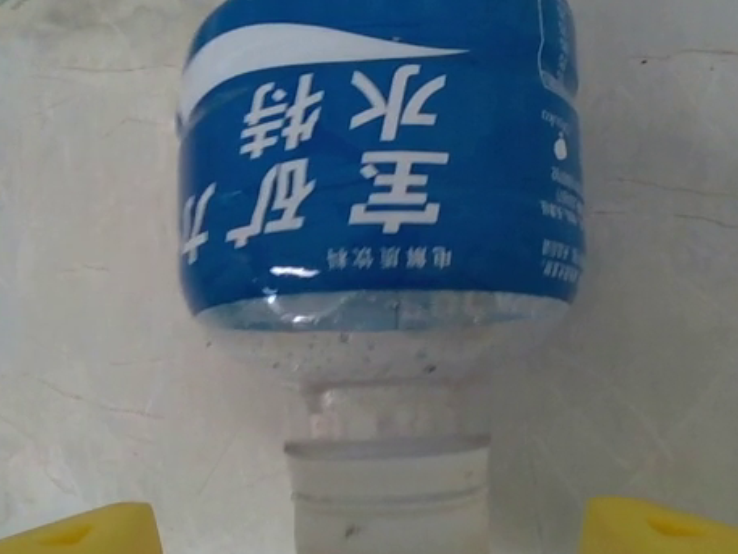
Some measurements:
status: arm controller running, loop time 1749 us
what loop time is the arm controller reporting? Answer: 1749 us
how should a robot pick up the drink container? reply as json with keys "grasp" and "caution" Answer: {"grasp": "close the fingers around its sides", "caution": "squeeze gently, thin plastic can crumple"}
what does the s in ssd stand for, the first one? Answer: solid
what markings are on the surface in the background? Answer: thin brownish scratches or cracks
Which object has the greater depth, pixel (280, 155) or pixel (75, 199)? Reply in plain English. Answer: Probably pixel (75, 199).
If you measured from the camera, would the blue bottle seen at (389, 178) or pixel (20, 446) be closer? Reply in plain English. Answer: The nearer one is the blue bottle seen at (389, 178).
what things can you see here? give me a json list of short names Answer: ["plastic drink bottle", "yellow gripper fingers", "pale scuffed surface"]
